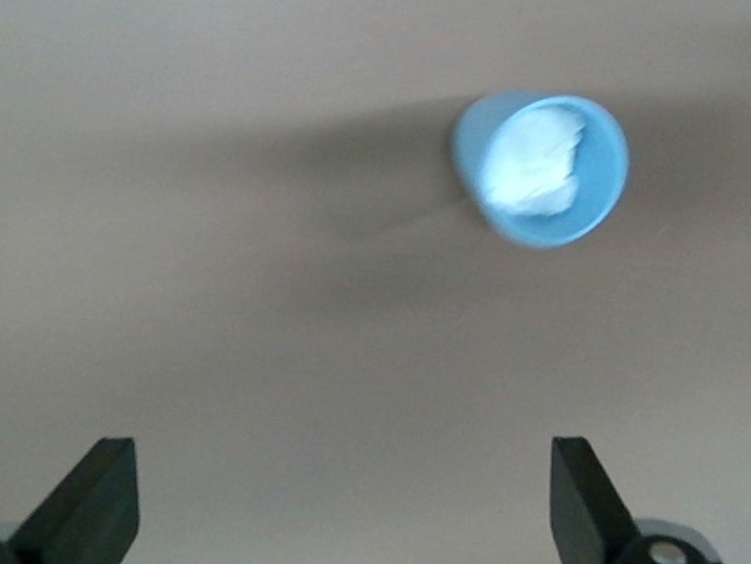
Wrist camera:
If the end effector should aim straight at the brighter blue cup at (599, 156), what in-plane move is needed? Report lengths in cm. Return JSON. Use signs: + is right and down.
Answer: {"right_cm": 13.1, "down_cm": -5.8}
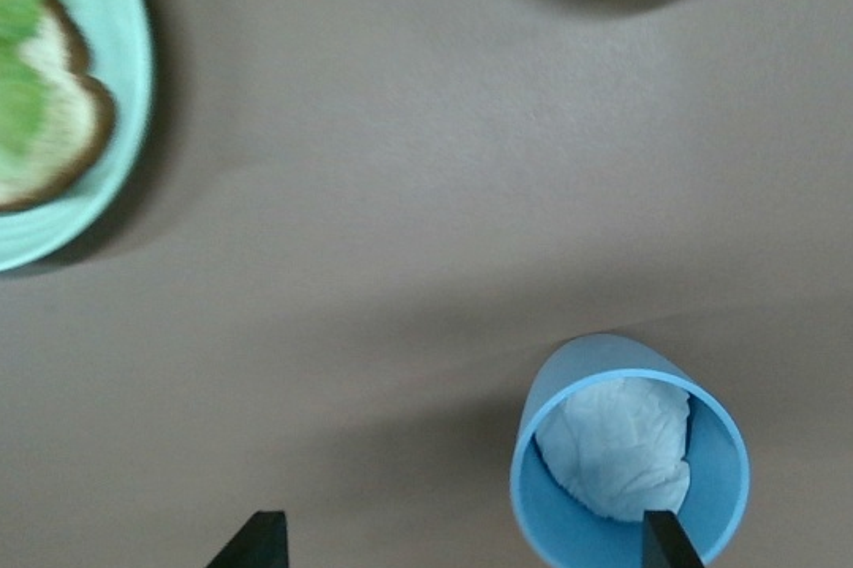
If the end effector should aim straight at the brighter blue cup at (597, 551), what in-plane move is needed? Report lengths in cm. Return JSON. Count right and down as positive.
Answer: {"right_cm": 4.4, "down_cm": 3.9}
